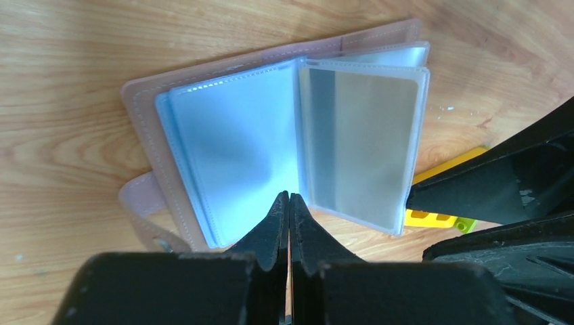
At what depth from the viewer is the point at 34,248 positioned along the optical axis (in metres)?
0.12

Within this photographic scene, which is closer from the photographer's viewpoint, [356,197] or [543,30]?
[356,197]

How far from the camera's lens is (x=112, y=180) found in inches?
4.95

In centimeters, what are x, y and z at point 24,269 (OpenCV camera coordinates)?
(-11.6, 4.5, 12.5)

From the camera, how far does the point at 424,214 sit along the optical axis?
283mm

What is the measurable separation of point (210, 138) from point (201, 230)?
0.05m

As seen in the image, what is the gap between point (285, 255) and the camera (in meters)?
0.08

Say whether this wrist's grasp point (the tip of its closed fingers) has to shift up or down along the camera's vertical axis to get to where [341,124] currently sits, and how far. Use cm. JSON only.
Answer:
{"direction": "up", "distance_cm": 3.7}

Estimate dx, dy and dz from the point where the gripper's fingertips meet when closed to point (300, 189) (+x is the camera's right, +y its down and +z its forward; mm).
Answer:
(7, -2, 30)

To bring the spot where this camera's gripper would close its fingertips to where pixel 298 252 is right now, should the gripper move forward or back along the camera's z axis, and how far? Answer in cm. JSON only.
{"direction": "back", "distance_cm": 7.2}

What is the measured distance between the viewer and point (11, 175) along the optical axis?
106 millimetres

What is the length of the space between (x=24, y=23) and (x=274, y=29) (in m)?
0.09

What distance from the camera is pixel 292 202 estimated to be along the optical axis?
12.9 centimetres

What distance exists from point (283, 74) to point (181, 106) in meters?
0.05

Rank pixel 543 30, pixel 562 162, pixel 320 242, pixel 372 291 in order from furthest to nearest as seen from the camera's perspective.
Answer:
pixel 543 30 > pixel 562 162 > pixel 320 242 > pixel 372 291

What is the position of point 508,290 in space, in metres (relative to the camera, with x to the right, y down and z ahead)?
(0.090, 0.052, 0.120)

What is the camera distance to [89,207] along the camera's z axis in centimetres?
12.6

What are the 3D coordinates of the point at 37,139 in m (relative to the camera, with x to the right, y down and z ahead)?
(-0.092, -0.009, 0.104)

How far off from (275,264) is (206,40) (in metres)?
0.09

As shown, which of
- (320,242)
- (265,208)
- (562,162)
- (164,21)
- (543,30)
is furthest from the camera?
(543,30)

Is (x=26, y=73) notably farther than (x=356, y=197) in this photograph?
No

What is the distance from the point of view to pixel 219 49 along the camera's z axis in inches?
4.78

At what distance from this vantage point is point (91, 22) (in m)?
0.10

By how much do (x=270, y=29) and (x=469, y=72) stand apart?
176 millimetres

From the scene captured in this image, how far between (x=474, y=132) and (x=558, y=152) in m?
0.17

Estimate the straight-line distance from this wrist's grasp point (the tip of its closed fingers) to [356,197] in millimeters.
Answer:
38
